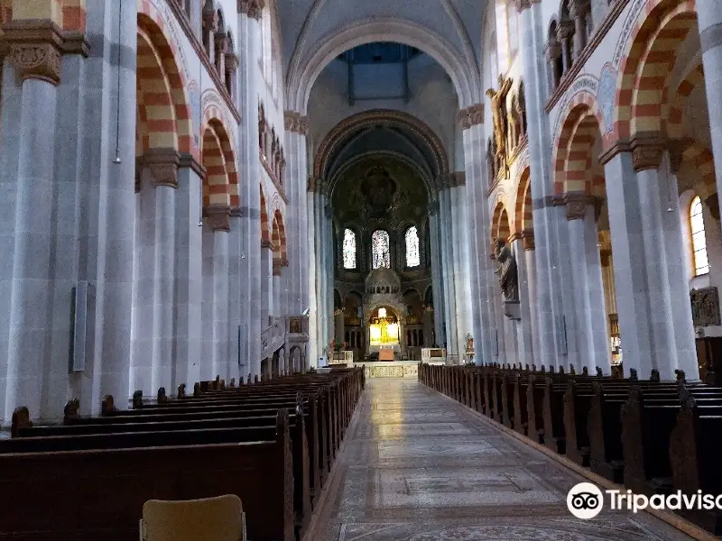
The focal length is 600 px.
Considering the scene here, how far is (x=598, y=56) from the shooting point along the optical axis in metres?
12.6

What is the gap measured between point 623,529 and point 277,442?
8.41 feet

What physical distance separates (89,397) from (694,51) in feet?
41.1

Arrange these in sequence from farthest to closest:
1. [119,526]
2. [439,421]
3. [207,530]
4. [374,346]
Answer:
1. [374,346]
2. [439,421]
3. [119,526]
4. [207,530]

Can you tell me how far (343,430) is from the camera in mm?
9478

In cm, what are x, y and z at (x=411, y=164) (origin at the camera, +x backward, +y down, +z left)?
(-4089, -727, -350)

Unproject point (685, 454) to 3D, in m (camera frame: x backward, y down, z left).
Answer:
(-4.30, 1.33, -2.35)

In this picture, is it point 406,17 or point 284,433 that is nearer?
point 284,433

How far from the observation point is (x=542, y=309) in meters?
15.8

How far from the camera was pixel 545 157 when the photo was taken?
15993 millimetres

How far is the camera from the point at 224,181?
599 inches

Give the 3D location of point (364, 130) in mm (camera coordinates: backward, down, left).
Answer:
(-36812, -8658, -195)

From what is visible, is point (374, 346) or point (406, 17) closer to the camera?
point (406, 17)

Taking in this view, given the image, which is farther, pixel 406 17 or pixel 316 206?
pixel 316 206

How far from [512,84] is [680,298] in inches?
416

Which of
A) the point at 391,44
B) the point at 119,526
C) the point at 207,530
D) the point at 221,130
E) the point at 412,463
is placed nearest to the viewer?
the point at 207,530

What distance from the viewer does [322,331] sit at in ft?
114

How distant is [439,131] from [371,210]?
11.7 m

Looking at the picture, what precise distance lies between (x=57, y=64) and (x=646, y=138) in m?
10.1

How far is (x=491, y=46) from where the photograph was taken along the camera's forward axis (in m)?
23.4

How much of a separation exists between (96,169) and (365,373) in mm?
26183

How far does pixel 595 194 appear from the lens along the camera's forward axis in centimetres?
1642

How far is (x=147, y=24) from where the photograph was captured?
32.5 ft
